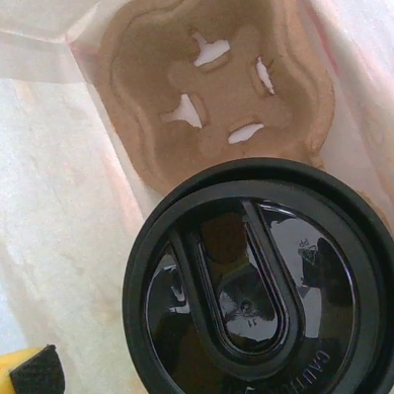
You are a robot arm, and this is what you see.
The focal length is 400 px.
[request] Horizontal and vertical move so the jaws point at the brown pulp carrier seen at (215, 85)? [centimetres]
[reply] Centering the claw on the brown pulp carrier seen at (215, 85) means moving it 2.1cm to the left and 4.1cm up.
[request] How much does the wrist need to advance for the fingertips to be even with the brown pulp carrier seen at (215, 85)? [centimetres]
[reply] The remaining forward travel before the fingers are even with the brown pulp carrier seen at (215, 85) is 16.2cm.
